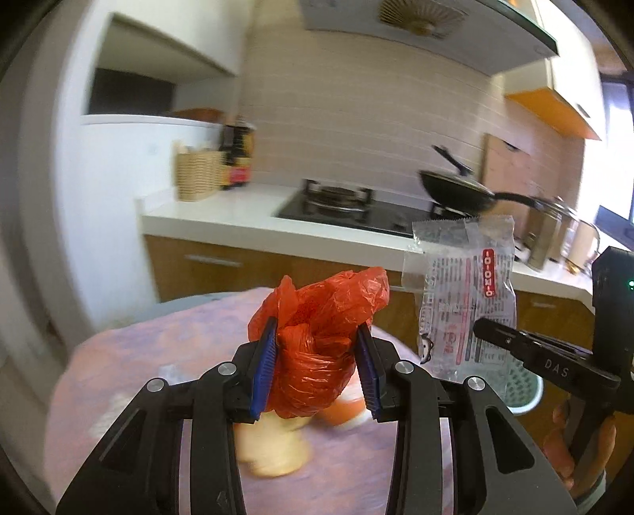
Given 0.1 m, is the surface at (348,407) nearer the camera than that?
no
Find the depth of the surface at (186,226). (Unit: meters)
approx. 0.494 m
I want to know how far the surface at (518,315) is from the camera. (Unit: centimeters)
approx. 54.4 cm
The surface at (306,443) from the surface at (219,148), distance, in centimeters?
approx. 87.7 cm
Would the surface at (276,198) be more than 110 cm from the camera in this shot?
no
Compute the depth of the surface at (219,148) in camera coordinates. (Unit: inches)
approx. 29.5 in
